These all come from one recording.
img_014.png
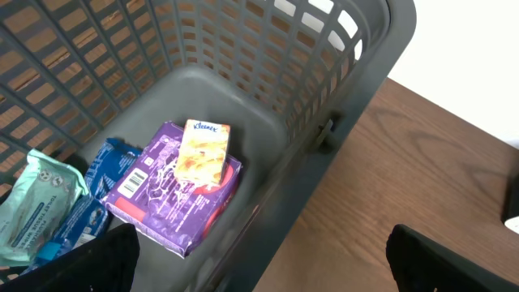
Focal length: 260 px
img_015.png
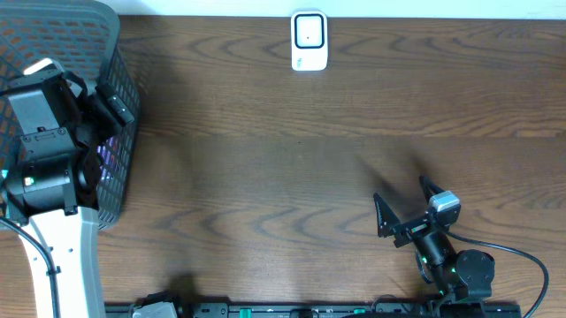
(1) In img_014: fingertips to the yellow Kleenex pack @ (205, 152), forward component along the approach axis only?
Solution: 8.0 in forward.
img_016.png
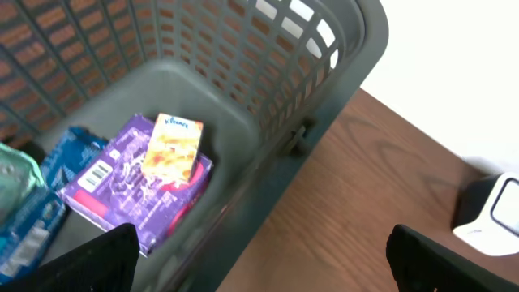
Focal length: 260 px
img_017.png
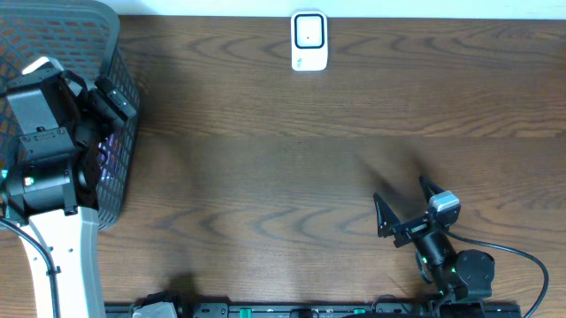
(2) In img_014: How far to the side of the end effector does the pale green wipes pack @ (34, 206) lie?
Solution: 10.0 in to the left, roughly.
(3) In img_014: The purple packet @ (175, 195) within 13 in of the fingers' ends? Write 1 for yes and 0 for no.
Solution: 1
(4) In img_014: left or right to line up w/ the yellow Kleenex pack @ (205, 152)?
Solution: I'm going with left.
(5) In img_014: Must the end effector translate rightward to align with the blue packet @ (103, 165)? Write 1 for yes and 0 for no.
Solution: 0
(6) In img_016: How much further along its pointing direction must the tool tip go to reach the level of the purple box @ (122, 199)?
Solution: About 6.4 in along the axis.
